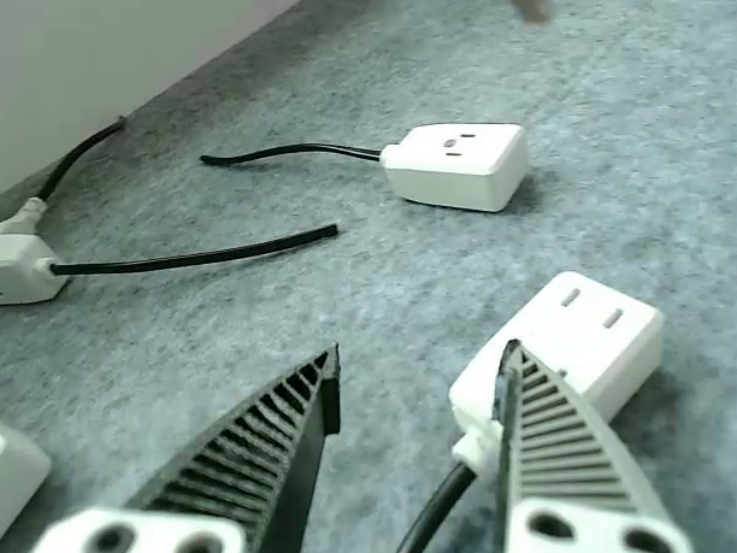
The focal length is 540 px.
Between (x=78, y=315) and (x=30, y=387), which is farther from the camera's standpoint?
(x=78, y=315)

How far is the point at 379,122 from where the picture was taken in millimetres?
276

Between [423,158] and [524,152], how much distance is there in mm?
37

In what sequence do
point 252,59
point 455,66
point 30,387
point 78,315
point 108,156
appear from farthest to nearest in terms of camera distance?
point 252,59 > point 108,156 > point 455,66 > point 78,315 > point 30,387

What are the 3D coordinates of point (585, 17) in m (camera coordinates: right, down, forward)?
(0.115, -0.137, 0.290)

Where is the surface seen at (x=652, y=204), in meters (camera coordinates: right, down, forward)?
(0.093, -0.024, 0.179)

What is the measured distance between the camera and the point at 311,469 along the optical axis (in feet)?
0.33

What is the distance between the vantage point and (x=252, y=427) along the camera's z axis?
9.6cm

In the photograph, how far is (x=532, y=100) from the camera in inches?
9.71

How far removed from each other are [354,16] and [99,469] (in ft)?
1.16

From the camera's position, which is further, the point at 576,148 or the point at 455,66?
the point at 455,66

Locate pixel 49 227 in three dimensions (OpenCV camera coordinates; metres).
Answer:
(-0.176, -0.027, 0.302)

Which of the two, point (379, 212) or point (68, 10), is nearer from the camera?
point (379, 212)

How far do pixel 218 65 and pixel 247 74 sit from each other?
46 mm

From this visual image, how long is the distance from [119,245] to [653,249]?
23.2cm

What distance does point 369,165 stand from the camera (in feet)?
0.81

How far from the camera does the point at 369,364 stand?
0.17m

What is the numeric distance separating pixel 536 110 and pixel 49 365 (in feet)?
0.75

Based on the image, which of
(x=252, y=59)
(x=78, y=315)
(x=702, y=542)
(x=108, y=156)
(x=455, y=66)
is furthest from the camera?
(x=252, y=59)

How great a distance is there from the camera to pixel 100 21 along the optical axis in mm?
370

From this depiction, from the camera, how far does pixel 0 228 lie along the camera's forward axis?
263 mm

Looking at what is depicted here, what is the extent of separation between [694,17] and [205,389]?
27.4cm

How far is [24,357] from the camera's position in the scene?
0.23 metres
